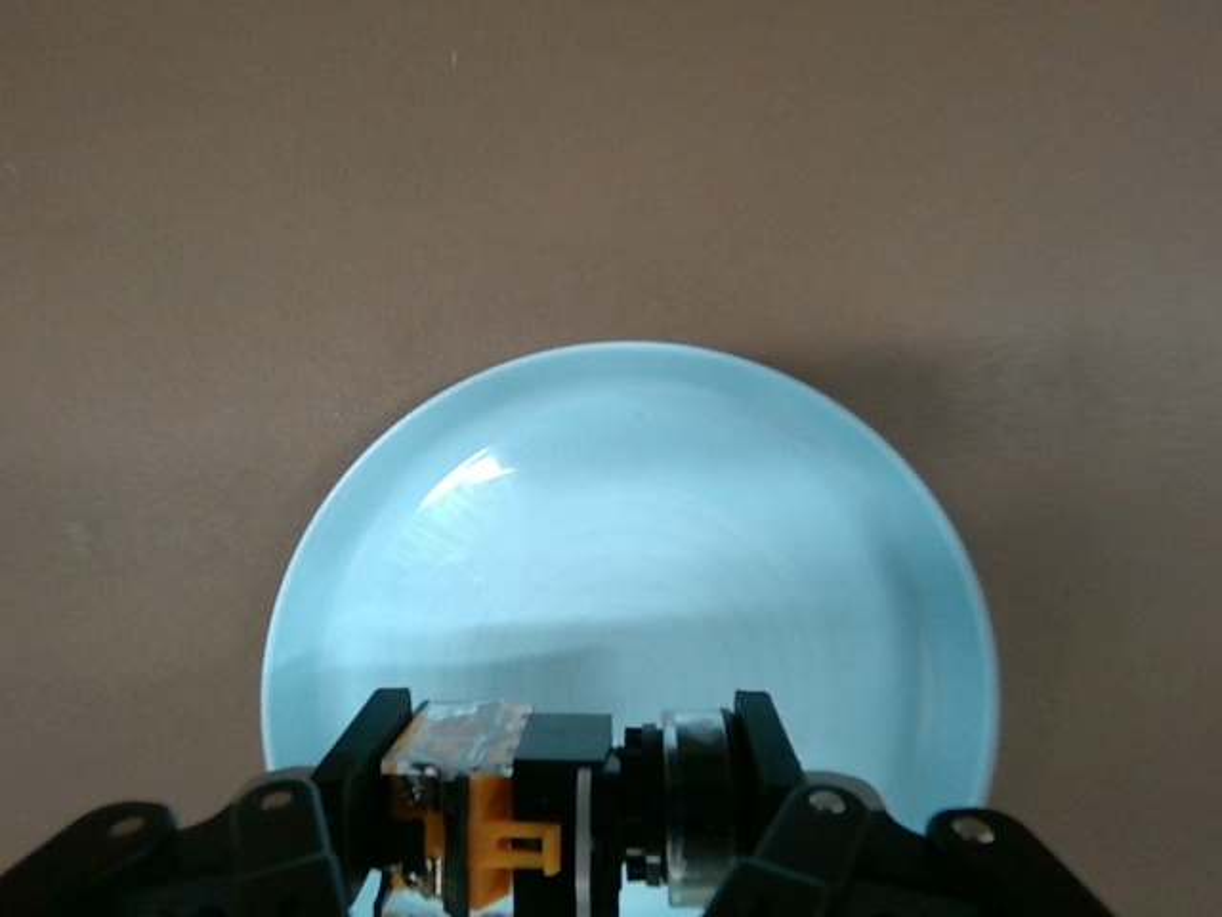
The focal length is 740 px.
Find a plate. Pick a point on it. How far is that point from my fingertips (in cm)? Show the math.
Where the fingertips would meet: pixel (570, 746), depth: about 16.4 cm
Plate: pixel (634, 530), depth: about 19.5 cm
Ahead = object depth - fingertip depth = 19.5 - 16.4 = 3.1 cm
Right of the fingertips: about 1.5 cm
Down from the fingertips: about -4.6 cm
Straight-line distance = sqrt(ahead^2 + right^2 + down^2) = sqrt(3.1^2 + 1.5^2 + (-4.6)^2) = 5.7 cm
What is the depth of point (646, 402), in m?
0.191
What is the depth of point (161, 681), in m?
0.204
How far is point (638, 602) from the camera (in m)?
0.196
